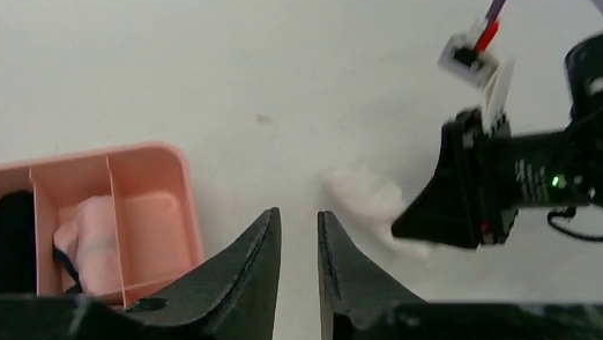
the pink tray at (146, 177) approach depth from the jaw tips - 17cm
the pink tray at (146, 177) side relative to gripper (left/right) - left
